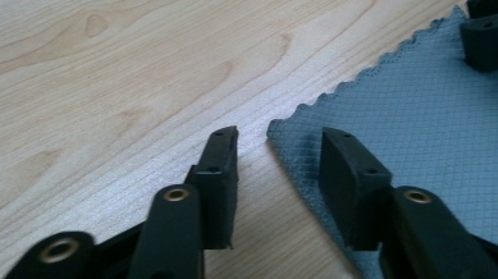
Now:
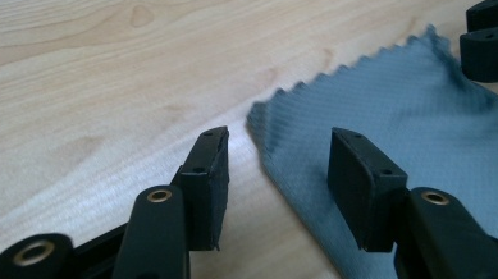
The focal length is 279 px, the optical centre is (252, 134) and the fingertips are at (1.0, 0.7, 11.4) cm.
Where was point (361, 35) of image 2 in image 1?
[321, 15]
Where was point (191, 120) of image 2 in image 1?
[146, 124]
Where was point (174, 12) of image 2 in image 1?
[128, 16]
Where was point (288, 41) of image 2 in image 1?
[244, 31]
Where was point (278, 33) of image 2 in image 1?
[233, 25]
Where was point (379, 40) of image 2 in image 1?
[342, 18]
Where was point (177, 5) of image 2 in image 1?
[130, 10]
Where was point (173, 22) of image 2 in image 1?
[127, 27]
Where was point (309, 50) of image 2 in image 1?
[266, 38]
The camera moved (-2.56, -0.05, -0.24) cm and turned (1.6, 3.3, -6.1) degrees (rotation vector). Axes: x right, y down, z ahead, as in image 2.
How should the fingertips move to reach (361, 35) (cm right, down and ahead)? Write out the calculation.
In image 1: (321, 15)
Lens distortion: small
With the camera's turn undone = (321, 15) rotated by (-1.6, -3.3, 6.1) degrees = (315, 33)
Parallax in x = 315 - 361 = -46 px
Pixels from centre = 315 - 252 = 63 px
Depth = (focal length * move right - pixels from centre * move ahead) / parallax = (279 * (-2.56) - 63 * (-0.24)) / (-46) = (-714.24 - (-15.12)) / (-46) = -699.12 / (-46) = 15.2 cm
Right of the camera = (x - centre x) * depth / focal length = (361 - 252) * 15.2 / 279 = 5.9 cm
Down from the camera = (y - centre y) * depth / focal length = (35 - 134) * 15.2 / 279 = -5.4 cm
From the fingertips = (right, down, depth) - fingertips = (5.9, -5.4, 15.2) - (1.0, 0.7, 11.4) = (4.9, -6.1, 3.8) cm
Between the fingers? no
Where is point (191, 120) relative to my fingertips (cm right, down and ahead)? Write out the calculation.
In image 1: (146, 124)
Lens distortion: small
With the camera's turn undone = (146, 124) rotated by (-1.6, -3.3, 6.1) degrees = (129, 119)
Parallax in x = 129 - 191 = -62 px
Pixels from centre = 129 - 252 = -123 px
Depth = (focal length * move right - pixels from centre * move ahead) / parallax = (279 * (-2.56) - (-123) * (-0.24)) / (-62) = (-714.24 - 29.52) / (-62) = -743.76 / (-62) = 12.0 cm
Right of the camera = (x - centre x) * depth / focal length = (191 - 252) * 12.0 / 279 = -2.6 cm
Down from the camera = (y - centre y) * depth / focal length = (120 - 134) * 12.0 / 279 = -0.6 cm
From the fingertips = (right, down, depth) - fingertips = (-2.6, -0.6, 12.0) - (1.0, 0.7, 11.4) = (-3.6, -1.3, 0.6) cm
Between the fingers? maybe
